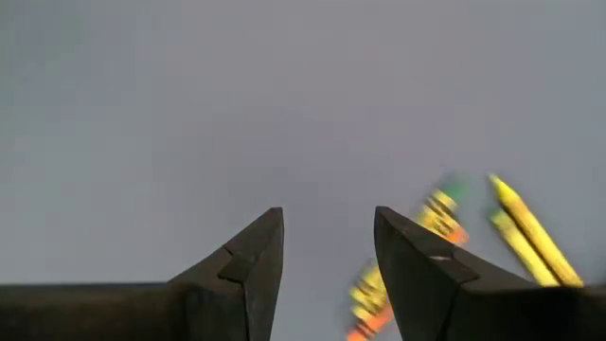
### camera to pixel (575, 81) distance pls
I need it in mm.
167

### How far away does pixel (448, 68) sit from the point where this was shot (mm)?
162

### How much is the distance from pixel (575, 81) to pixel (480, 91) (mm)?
54

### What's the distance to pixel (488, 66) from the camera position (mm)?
163

